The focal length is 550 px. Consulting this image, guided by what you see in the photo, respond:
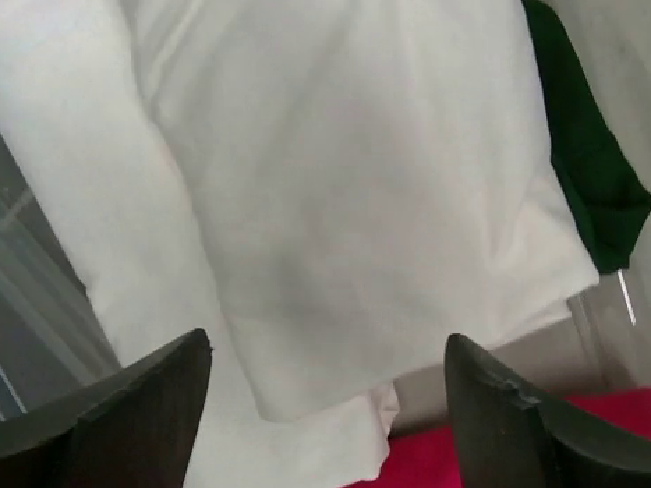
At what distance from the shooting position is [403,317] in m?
0.21

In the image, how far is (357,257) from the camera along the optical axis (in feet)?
0.67

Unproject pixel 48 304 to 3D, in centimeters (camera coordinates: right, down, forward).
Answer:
(-15.9, 3.5, 31.7)

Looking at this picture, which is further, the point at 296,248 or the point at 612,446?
the point at 296,248

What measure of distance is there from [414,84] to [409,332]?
9.0 cm

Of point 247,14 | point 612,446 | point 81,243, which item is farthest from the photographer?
point 81,243

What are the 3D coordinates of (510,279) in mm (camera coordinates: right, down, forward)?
(72, 14, 208)

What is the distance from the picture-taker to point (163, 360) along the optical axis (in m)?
0.12

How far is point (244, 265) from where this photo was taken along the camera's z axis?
21.1 centimetres

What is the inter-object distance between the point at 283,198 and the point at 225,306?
0.05 metres

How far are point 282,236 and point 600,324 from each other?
0.541 feet

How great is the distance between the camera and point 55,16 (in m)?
0.22

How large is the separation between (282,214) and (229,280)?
37 mm

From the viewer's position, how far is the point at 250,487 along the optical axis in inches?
9.70

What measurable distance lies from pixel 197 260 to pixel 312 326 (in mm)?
58

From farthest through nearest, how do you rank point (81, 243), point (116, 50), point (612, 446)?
point (81, 243)
point (116, 50)
point (612, 446)

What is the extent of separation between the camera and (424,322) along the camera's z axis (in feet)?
0.68

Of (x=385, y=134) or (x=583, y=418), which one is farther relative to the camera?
(x=385, y=134)

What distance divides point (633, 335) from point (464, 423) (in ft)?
0.58

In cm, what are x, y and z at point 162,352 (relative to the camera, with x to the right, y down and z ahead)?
(-3.8, 2.5, 12.6)

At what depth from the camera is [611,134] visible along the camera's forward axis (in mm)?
229

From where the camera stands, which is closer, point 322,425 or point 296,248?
point 296,248

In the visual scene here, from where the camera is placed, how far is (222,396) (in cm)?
24.3
